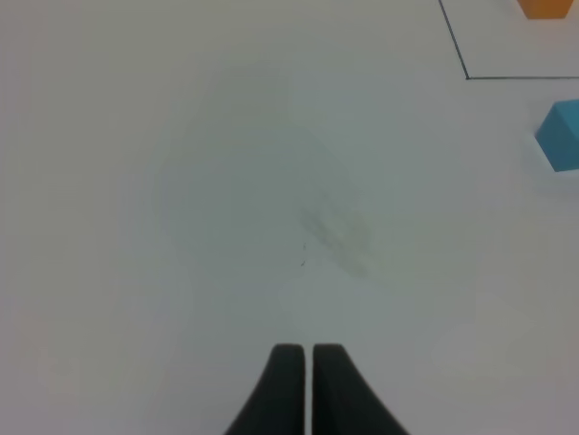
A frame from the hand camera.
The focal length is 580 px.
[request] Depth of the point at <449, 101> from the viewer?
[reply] Around 498mm.
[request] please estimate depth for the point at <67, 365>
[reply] Around 339mm.
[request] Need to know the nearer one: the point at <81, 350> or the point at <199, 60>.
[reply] The point at <81, 350>.
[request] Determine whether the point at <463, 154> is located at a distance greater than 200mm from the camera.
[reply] Yes.
